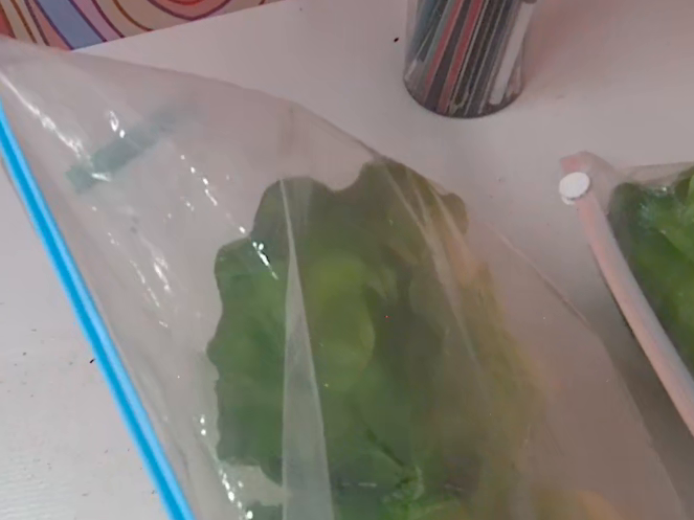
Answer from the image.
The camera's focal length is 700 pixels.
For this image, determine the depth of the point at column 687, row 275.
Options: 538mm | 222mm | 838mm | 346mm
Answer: 346mm
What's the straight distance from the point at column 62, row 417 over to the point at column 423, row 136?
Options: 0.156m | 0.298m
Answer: 0.298m
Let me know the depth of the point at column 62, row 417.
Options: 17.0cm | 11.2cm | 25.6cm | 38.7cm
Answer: 38.7cm
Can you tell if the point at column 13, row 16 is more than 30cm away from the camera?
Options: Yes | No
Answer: Yes
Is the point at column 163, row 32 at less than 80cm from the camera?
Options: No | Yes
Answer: Yes
